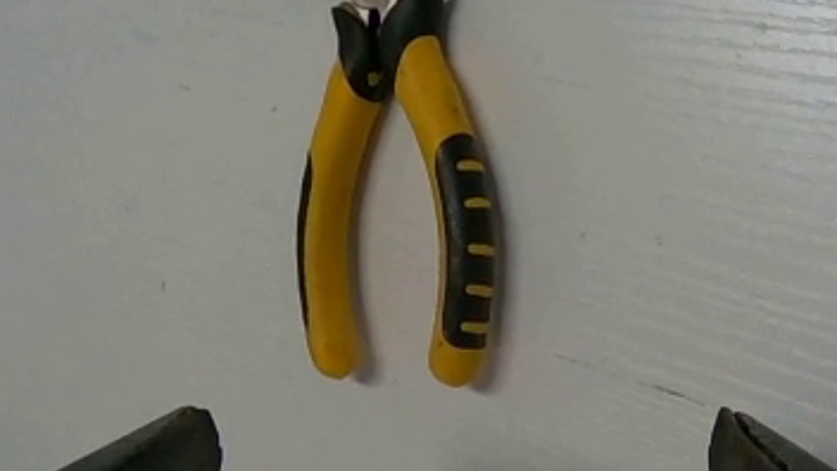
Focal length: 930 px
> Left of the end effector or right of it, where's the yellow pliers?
left
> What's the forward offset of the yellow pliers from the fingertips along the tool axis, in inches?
4.7 in
